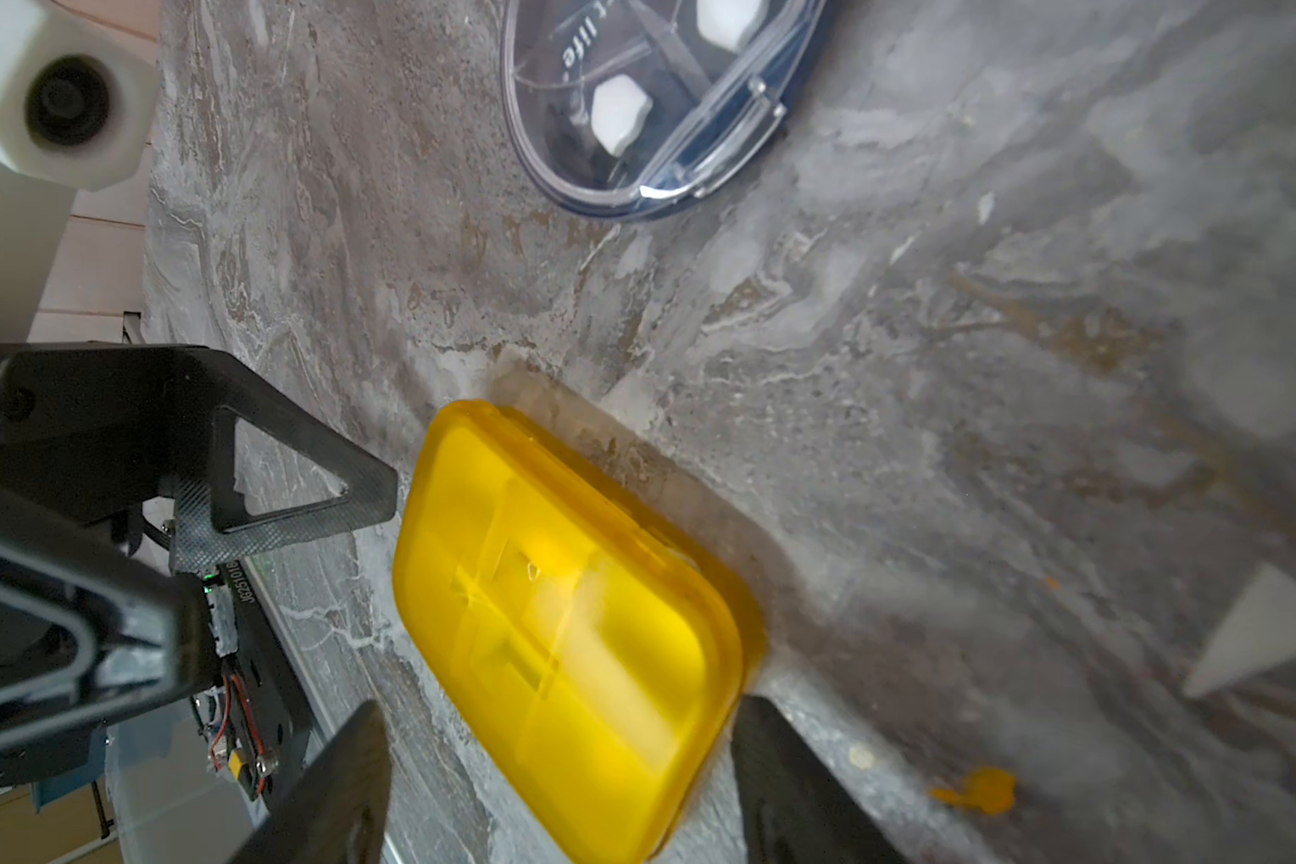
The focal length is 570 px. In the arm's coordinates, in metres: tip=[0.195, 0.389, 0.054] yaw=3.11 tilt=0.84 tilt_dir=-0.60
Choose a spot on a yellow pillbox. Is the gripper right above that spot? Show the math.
Yellow pillbox: at (570, 639)
Spot straight below the gripper: (642, 687)
Offset right in the picture: about -0.018 m
Offset up in the picture: about 0.003 m
Picture right, in the arm's axes = (cos(yaw), sin(yaw)) = (cos(3.11), sin(3.11)) = (-1.000, 0.032)
Picture up, in the arm's axes = (-sin(yaw), cos(yaw)) = (-0.032, -1.000)
Move = offset right * picture right + offset up * picture up = -0.018 * (-1.000, 0.032) + 0.003 * (-0.032, -1.000) = (0.018, -0.004) m
Target = tip + move = (0.195, 0.389) + (0.018, -0.004) = (0.213, 0.385) m
Distance to move = sqrt(0.018^2 + (-0.004)^2) = 0.018 m
Lined up (within 0.02 m)? 0.018 < 0.02, so yes
